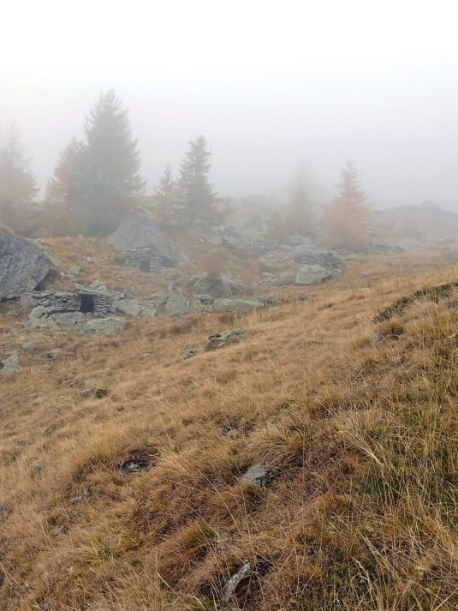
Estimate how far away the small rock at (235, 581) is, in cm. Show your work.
Edge pixels: (250, 562), (221, 599)
True size ≈ 31.6 cm
Apparent size = √((250 - 221)² + (599 - 562)²) = 47 px
Focal length ≈ 410 px
Depth = focal length · true size / apparent size = 410 · 31.6 / 47 = 275.7 cm
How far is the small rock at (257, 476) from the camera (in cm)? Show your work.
Edge pixels: (261, 463), (250, 484)
True size ≈ 21.9 cm
Apparent size = √((261 - 250)² + (484 - 463)²) = 24 px
Depth = focal length · true size / apparent size = 410 · 21.9 / 24 = 374.1 cm
